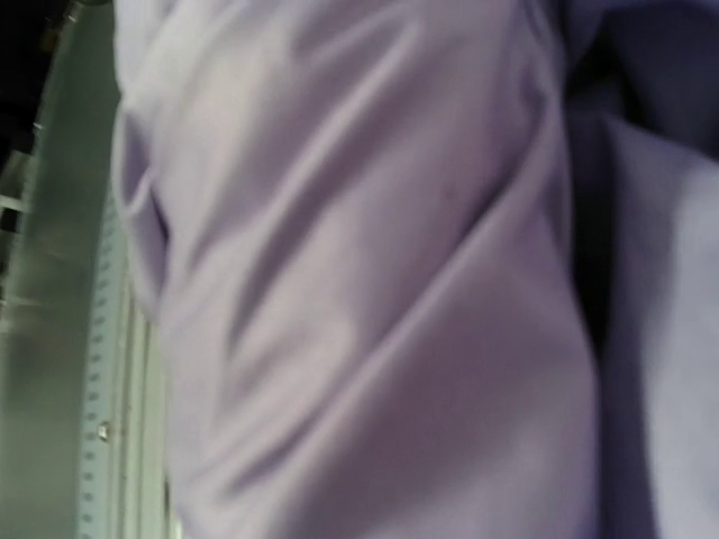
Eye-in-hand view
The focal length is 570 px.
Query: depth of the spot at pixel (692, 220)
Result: 0.087 m
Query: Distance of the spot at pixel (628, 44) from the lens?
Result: 0.103 m
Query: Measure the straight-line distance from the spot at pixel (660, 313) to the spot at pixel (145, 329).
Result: 0.224 m
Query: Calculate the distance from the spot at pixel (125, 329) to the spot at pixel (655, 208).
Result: 0.253 m
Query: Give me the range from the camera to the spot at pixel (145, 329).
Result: 0.256 m
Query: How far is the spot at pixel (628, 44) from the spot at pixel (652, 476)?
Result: 0.081 m
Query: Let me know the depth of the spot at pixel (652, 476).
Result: 0.083 m
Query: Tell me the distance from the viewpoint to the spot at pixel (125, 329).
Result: 0.276 m
